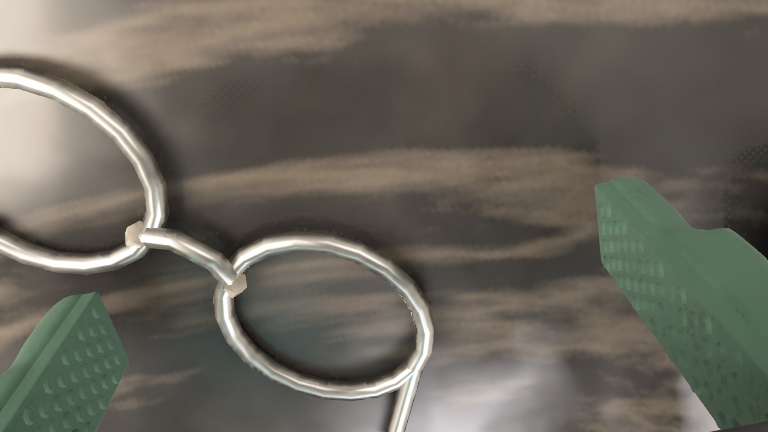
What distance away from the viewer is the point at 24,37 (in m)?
0.14

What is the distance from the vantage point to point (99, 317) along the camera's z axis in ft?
0.49

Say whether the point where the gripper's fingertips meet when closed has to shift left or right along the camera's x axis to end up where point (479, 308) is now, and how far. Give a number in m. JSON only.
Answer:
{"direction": "right", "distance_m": 0.031}

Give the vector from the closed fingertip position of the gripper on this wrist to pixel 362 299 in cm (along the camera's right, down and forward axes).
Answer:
(0.2, 0.7, 1.7)

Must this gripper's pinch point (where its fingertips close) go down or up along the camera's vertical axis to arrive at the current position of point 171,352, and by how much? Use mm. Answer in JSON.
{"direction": "down", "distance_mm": 21}

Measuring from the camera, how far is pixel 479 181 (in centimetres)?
15.7

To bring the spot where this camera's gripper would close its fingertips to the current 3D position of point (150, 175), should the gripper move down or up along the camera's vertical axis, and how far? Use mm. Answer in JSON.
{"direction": "up", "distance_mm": 22}

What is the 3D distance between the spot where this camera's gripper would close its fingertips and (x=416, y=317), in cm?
2.2

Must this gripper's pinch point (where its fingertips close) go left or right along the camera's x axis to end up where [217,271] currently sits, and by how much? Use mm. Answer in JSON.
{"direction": "left", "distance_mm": 30}

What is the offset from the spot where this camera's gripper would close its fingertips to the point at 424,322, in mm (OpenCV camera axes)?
(17, 12, 11)

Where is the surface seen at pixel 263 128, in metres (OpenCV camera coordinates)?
(-0.027, -0.019, 0.150)

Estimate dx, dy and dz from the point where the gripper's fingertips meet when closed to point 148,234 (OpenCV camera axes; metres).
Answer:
(-0.045, -0.009, -0.002)

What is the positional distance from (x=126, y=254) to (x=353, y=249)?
5.2 centimetres

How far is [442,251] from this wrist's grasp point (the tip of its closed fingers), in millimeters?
25

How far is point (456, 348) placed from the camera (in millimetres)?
176

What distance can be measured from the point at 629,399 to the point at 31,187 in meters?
0.16

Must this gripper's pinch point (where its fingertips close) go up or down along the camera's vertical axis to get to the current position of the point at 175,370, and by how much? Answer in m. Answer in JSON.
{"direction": "down", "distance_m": 0.027}

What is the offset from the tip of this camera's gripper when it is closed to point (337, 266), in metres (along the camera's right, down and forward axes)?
(-0.004, -0.001, 0.013)

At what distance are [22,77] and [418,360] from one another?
0.355 ft

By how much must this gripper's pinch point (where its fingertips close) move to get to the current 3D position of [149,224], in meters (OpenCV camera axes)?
(-0.045, -0.012, -0.001)
